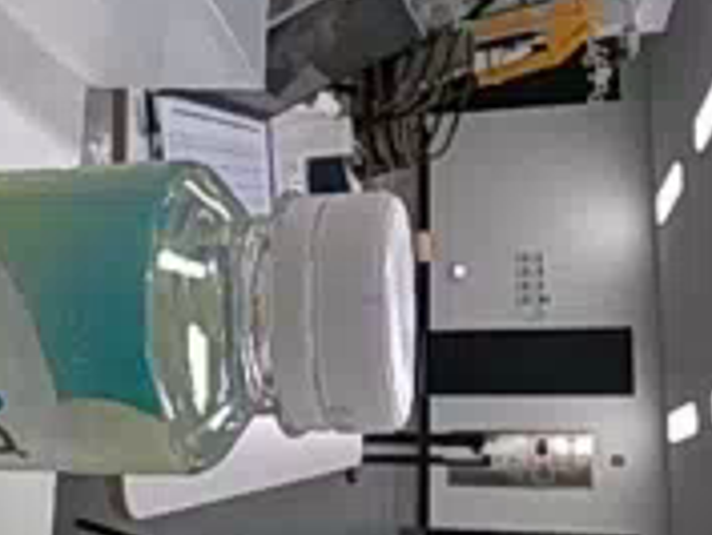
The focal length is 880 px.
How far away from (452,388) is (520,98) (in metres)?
2.879

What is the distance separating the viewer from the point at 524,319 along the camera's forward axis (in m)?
8.567

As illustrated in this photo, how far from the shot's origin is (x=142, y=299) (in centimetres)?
12.9

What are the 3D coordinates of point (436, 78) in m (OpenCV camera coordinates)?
(0.361, -0.882, 4.227)

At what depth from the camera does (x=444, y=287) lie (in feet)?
28.367

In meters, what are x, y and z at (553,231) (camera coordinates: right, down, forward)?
(1.846, -0.332, 8.630)

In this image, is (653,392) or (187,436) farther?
(653,392)

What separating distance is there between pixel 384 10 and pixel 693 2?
7707 mm

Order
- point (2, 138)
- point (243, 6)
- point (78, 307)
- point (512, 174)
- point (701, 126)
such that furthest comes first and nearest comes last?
1. point (512, 174)
2. point (701, 126)
3. point (243, 6)
4. point (2, 138)
5. point (78, 307)

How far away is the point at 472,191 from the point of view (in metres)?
8.717

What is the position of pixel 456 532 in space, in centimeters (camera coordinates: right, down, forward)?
(94.1, 254.8, 836.1)

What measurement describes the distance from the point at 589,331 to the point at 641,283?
65.8 cm

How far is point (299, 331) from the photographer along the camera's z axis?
0.135m

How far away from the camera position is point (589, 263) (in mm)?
8578

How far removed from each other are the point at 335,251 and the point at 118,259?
0.110 ft

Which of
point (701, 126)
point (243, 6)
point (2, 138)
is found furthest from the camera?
point (701, 126)

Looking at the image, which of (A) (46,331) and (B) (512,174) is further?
(B) (512,174)

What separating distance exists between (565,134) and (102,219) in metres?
8.904

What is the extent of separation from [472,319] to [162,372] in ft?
28.081

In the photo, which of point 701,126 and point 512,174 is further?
point 512,174

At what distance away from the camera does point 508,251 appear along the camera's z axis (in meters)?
8.641

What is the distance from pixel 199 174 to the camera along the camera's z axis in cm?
14.7

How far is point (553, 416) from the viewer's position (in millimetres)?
8435
